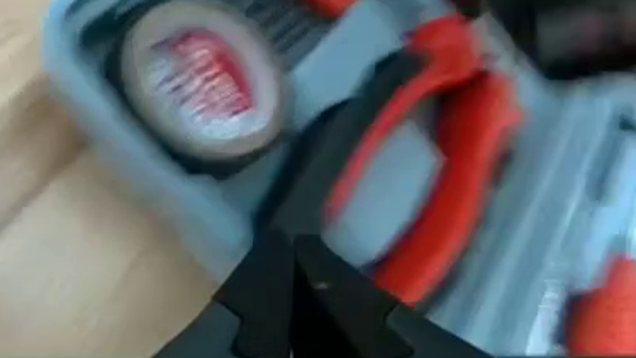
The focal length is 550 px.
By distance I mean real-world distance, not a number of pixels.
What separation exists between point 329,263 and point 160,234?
58 mm

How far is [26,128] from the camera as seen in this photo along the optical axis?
4.61 inches

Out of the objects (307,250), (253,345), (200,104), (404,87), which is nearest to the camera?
(253,345)

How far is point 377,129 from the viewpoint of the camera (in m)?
0.14

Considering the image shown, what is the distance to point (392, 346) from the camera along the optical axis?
6.4cm

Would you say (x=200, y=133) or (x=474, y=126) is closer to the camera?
(x=200, y=133)

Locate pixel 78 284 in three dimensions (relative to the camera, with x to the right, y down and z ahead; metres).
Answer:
(-0.053, 0.023, 0.116)

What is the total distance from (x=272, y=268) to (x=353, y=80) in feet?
0.27

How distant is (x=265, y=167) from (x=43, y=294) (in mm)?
58

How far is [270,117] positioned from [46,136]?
0.171ft

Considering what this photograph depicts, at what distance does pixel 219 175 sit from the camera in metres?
0.12

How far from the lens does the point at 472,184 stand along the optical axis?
0.16 m

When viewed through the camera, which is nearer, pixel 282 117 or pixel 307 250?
pixel 307 250

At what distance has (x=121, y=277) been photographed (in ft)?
0.40

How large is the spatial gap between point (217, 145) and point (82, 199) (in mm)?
35

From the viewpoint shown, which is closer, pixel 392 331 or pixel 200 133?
pixel 392 331

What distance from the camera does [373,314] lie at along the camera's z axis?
0.07 metres

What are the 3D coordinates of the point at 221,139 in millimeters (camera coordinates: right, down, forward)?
(-21, -9, 119)

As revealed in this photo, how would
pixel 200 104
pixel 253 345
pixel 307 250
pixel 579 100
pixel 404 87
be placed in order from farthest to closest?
pixel 579 100
pixel 404 87
pixel 200 104
pixel 307 250
pixel 253 345

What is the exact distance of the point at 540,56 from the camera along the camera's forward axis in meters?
0.16

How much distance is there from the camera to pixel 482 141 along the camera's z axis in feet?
0.54

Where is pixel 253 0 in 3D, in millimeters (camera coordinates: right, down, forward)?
(-17, -47, 142)
